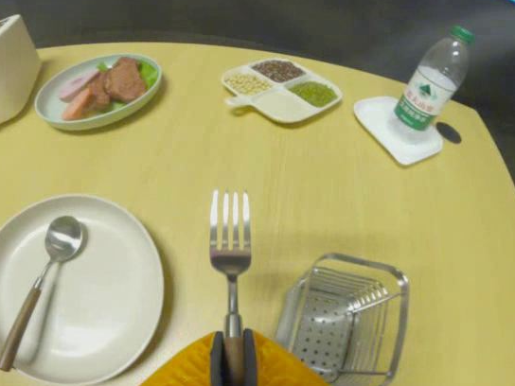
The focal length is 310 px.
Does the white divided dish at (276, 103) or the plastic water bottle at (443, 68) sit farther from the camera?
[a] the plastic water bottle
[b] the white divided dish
b
